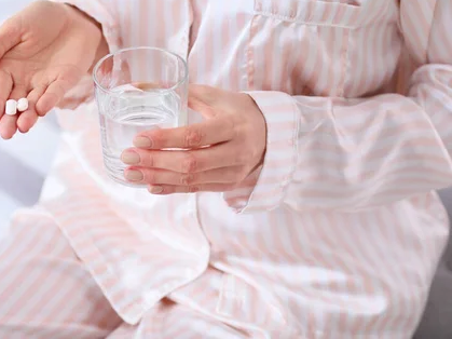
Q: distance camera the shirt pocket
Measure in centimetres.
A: 119.3
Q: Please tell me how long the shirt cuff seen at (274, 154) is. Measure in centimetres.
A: 10.4
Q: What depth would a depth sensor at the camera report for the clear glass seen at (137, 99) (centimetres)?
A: 115.0
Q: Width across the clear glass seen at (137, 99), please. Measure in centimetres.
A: 8.9
